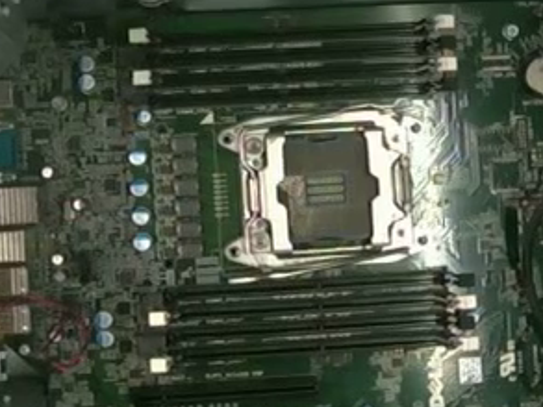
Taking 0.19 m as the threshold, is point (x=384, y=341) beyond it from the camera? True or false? true
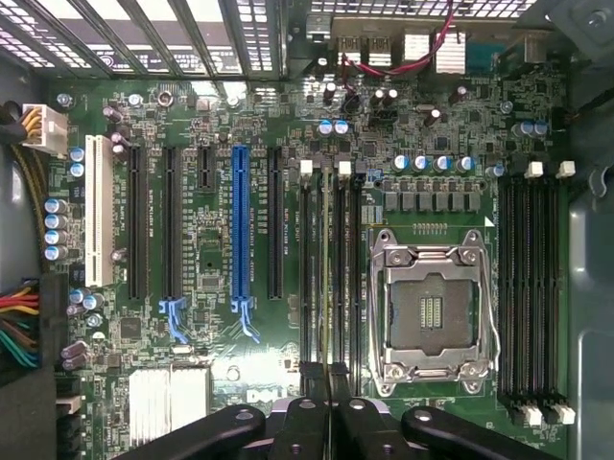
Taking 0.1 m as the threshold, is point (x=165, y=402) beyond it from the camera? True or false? true
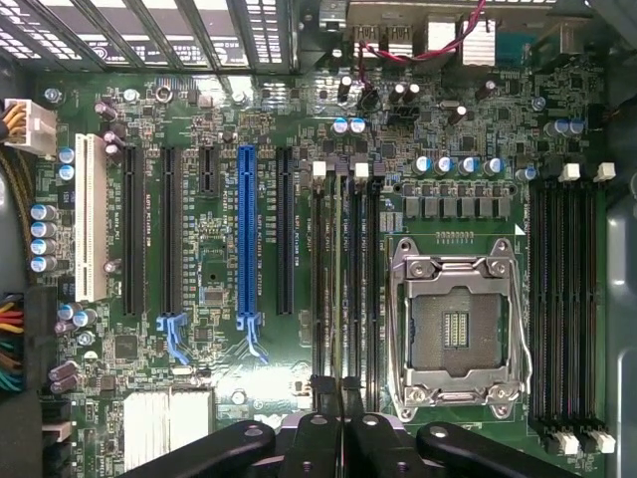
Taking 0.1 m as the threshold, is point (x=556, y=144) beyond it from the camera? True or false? true
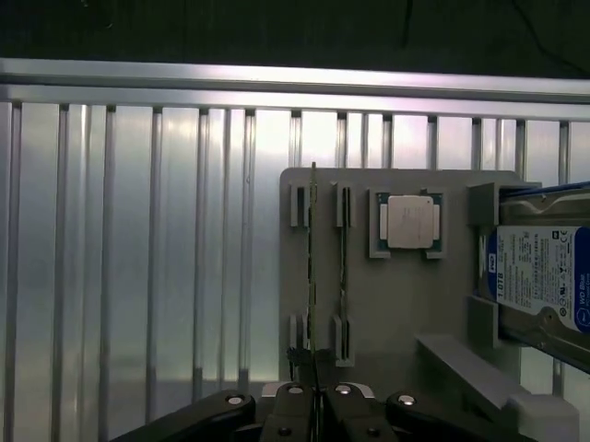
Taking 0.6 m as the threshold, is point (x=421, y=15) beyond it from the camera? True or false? true
